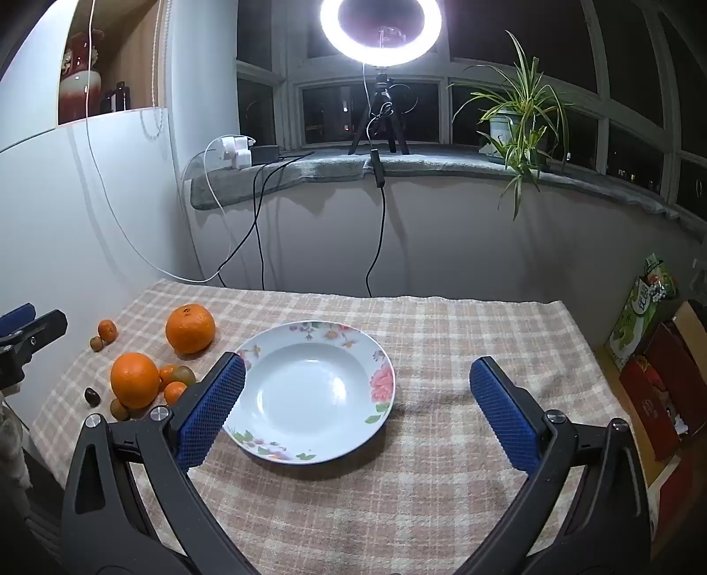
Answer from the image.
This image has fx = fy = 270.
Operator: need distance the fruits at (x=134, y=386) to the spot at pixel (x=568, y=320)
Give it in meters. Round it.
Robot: Approximately 0.59 meters.
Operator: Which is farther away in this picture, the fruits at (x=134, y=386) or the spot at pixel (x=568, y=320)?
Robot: The spot at pixel (x=568, y=320) is the farther one.
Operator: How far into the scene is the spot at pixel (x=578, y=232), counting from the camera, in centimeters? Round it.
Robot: I'd estimate 44 centimeters.
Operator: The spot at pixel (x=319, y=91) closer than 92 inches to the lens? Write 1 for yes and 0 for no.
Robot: 1
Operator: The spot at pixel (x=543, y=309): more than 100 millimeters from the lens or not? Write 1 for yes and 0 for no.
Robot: 1
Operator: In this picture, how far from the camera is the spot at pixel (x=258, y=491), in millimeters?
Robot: It's roughly 169 millimeters from the lens.
